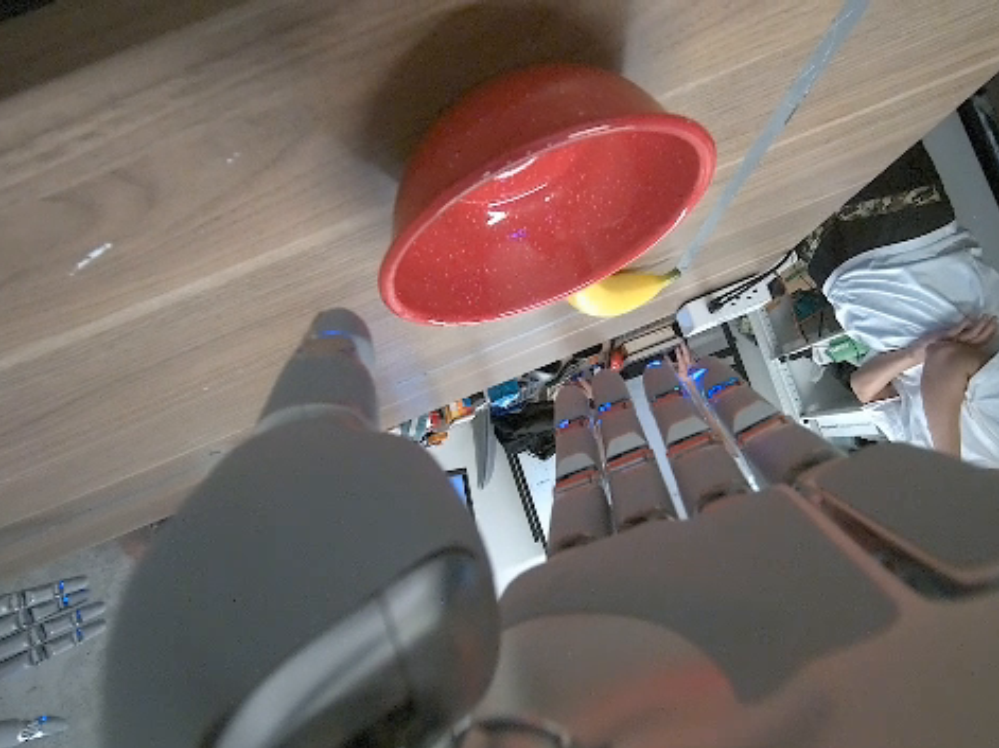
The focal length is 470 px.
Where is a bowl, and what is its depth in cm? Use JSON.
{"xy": [541, 191], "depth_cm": 27.4}
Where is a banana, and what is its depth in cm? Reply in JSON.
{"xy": [628, 293], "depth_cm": 47.2}
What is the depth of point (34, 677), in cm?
87.3
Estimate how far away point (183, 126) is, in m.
0.161
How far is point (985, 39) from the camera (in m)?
0.314
